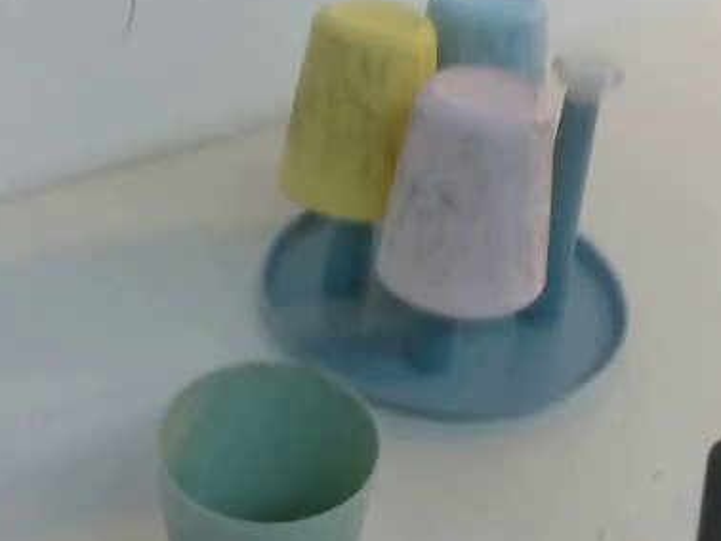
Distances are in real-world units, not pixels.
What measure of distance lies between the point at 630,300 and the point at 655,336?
27 mm

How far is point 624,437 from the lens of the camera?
0.506 m

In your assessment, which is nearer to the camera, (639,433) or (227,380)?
(227,380)

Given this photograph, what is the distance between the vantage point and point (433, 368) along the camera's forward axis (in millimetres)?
525

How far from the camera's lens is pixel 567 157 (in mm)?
515

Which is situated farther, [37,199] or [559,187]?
[37,199]

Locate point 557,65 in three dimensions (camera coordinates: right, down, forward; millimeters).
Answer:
(85, -89, 496)

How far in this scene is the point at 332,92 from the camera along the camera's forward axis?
502 millimetres

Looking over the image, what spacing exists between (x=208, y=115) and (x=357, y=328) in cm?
19.2

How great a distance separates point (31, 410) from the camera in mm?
512

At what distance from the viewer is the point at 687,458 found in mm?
498

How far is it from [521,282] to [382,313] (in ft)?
0.315

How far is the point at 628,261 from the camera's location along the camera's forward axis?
60.0cm

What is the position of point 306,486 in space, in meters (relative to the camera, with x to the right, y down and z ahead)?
(-0.020, 0.080, 0.429)

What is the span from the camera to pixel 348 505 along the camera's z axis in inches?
14.16

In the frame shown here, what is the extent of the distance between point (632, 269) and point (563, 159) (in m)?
0.106
